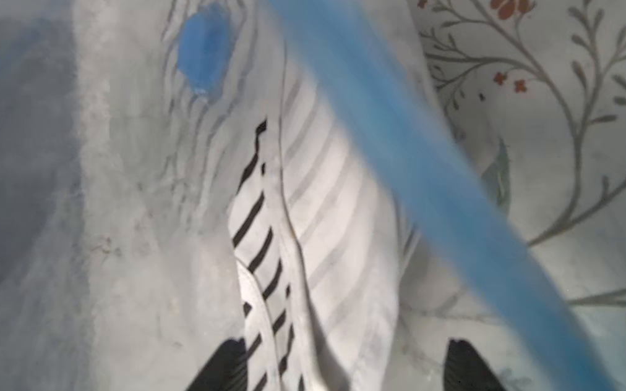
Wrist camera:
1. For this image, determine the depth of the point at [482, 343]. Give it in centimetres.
13.7 centimetres
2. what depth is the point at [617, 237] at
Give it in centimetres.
10.1 centimetres
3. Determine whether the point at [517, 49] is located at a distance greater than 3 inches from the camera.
yes
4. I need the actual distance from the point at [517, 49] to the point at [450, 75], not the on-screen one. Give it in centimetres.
2.4 centimetres
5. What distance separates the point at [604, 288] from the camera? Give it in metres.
0.105 metres
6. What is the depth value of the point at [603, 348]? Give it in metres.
0.108 metres
